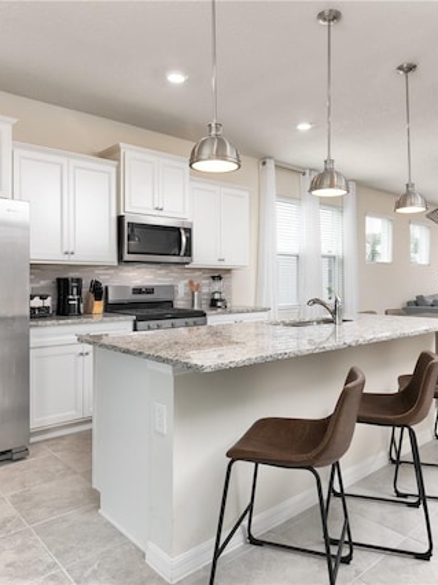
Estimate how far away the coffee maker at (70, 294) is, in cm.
401.2
